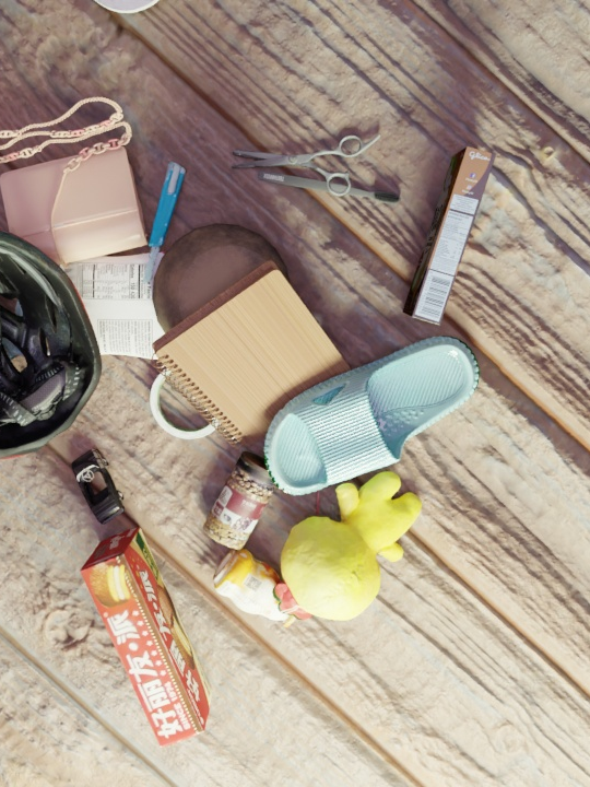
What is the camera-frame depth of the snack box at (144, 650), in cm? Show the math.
Edge pixels: (105, 538), (190, 736)
Real size across the view: about 25.8 cm
Size in the image = sqrt((190 - 105)^2 + (736 - 538)^2) = 215 px
Focal length: about 1000 px
Distance = focal length * real size / size in the image = 1000 * 25.8 / 215 = 120.0 cm
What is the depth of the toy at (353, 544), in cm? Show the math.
Edge pixels: (394, 471), (298, 617)
Real size across the view: about 20.5 cm
Size in the image = sqrt((394 - 298)^2 + (617 - 471)^2) = 175 px
Distance = focal length * real size / size in the image = 1000 * 20.5 / 175 = 117.1 cm
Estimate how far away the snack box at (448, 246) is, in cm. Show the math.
Edge pixels: (477, 148), (420, 321)
Real size across the view: about 20.1 cm
Size in the image = sqrt((477 - 420)^2 + (321 - 148)^2) = 182 px
Distance = focal length * real size / size in the image = 1000 * 20.1 / 182 = 110.4 cm
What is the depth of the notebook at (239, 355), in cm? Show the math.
Edge pixels: (194, 407), (306, 306)
Real size across the view: about 16.9 cm
Size in the image = sqrt((306 - 194)^2 + (407 - 306)^2) = 151 px
Distance = focal length * real size / size in the image = 1000 * 16.9 / 151 = 111.9 cm
